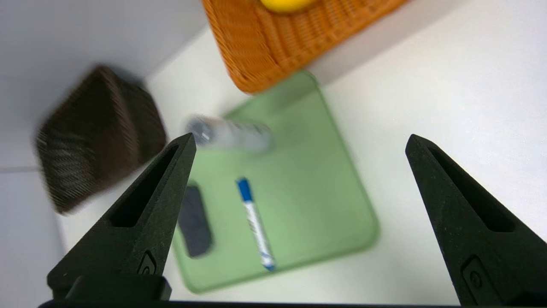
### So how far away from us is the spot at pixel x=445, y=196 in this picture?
0.089 metres

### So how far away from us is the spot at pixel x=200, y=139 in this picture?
0.319 metres

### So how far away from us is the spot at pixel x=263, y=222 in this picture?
0.443 metres

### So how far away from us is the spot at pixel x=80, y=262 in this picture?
0.063 metres

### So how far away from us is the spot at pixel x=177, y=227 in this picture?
0.534 metres

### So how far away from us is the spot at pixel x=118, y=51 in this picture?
0.468 metres

